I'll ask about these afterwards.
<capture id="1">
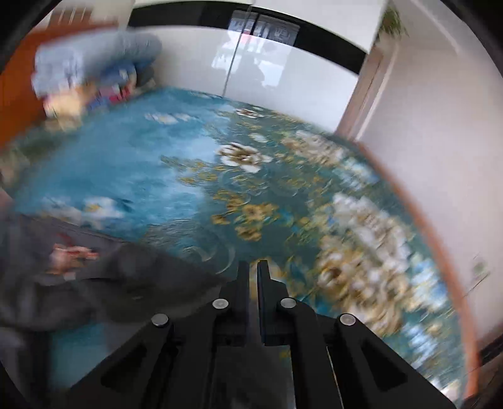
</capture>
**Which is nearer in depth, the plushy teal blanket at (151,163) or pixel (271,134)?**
the plushy teal blanket at (151,163)

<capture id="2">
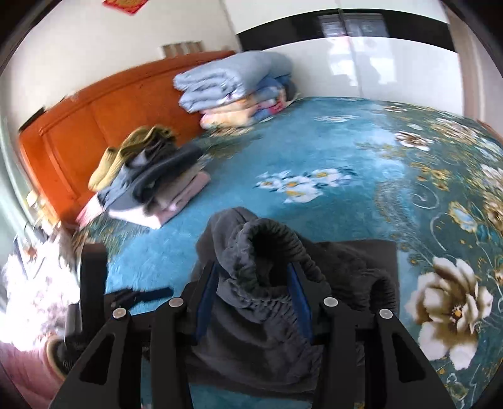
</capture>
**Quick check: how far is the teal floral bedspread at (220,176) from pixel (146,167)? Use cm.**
23.3 centimetres

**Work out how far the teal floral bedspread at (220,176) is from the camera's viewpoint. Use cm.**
56.1 centimetres

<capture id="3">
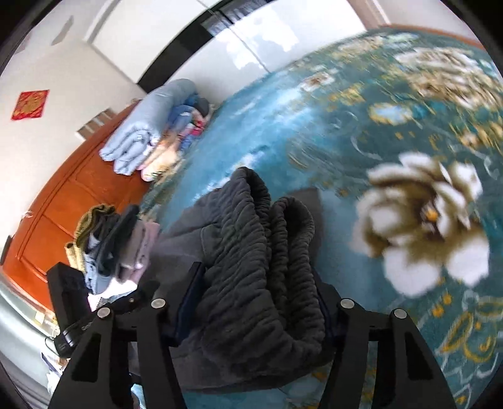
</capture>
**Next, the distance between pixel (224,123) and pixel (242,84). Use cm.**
89.5 centimetres

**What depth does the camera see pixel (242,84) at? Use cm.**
139.5 centimetres

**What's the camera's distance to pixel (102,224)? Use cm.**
40.1 centimetres

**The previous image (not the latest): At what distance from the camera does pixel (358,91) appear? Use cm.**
116.6 centimetres

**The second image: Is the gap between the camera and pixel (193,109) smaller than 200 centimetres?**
yes

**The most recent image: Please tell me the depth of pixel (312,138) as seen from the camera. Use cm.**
30.9 centimetres

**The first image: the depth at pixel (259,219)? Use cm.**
36.4 centimetres

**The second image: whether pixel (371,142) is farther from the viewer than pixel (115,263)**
yes

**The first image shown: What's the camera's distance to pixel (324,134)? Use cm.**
105.7 centimetres

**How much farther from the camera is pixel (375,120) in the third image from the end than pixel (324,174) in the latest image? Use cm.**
204.3 centimetres

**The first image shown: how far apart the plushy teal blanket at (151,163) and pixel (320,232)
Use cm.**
41.3 centimetres

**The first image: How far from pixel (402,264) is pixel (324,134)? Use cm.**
92.4 centimetres

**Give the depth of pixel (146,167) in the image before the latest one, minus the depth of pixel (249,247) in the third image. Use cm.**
27.3 centimetres

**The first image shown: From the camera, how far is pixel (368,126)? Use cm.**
242.7 centimetres

